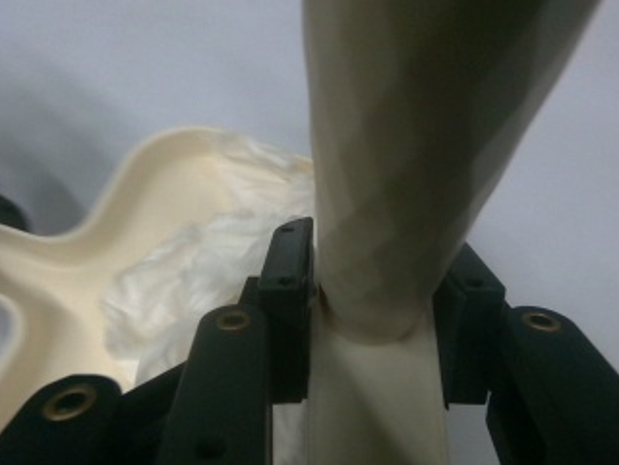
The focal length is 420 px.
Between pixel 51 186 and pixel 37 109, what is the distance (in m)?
0.06

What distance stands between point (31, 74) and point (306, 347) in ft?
0.91

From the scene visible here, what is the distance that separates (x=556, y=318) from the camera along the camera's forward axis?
71 mm

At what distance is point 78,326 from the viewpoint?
18.1 cm

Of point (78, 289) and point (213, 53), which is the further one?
point (213, 53)

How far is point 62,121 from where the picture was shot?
241mm

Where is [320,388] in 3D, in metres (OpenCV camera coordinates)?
(0.002, 0.029, 0.077)

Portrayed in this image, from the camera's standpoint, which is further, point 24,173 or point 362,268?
point 24,173

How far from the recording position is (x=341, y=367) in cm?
7.9

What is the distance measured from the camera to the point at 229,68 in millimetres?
256

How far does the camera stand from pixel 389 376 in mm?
77

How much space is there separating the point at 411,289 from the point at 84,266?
167mm

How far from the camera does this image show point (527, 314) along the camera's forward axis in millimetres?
72

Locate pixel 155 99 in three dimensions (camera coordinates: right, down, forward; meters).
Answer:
(-0.090, -0.077, 0.247)

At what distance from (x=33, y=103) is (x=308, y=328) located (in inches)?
9.88

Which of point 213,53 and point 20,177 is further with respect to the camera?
point 213,53

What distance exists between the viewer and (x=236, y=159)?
0.20m

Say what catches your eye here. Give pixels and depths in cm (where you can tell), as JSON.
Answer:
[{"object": "cream brush handle", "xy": [414, 146]}, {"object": "pan", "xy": [151, 185], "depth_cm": 19.4}, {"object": "paper", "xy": [204, 272]}]
